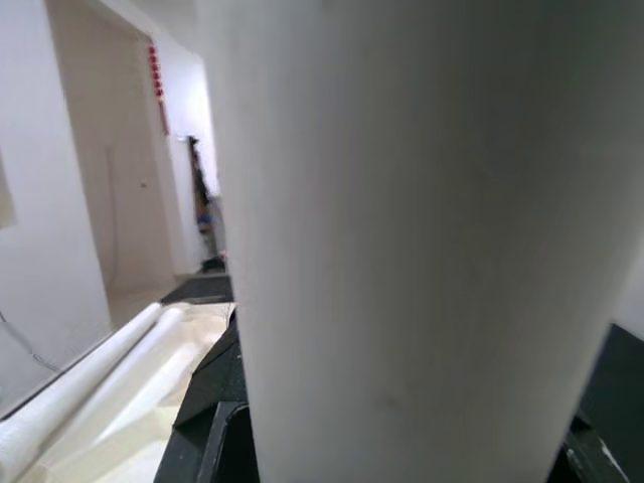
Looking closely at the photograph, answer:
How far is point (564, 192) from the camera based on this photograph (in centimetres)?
4.3

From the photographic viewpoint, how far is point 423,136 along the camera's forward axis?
42 millimetres

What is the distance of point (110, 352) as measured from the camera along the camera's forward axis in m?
0.54

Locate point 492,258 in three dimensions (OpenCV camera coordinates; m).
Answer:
(0.019, 0.002, 0.046)

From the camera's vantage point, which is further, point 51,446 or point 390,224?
point 51,446

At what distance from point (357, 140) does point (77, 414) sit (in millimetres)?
508

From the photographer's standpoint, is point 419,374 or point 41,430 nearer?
point 419,374

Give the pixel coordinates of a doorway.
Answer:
(112, 171)

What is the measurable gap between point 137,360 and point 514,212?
607mm

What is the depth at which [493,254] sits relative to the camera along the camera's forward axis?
45mm

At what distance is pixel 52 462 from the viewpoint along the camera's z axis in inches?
15.12

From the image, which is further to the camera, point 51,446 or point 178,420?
point 51,446

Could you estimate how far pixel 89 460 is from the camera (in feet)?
1.29

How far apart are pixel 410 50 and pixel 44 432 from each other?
1.615 feet

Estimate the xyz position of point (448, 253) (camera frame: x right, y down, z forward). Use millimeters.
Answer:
(14, 2, 46)

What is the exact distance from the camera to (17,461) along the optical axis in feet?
1.18

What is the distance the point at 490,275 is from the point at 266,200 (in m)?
0.03

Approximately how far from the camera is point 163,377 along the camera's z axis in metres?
0.57
